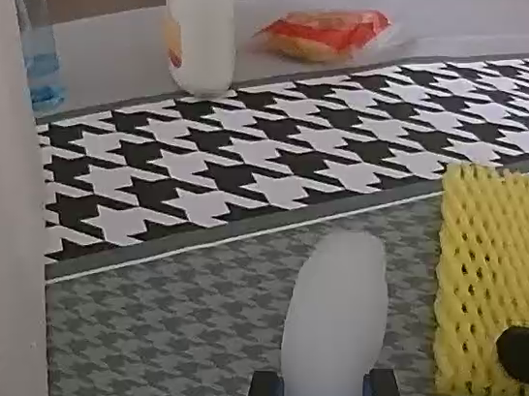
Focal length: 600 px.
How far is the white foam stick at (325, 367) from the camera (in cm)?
12.6
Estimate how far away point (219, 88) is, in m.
0.325
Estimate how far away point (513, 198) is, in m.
0.247
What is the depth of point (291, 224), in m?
0.248
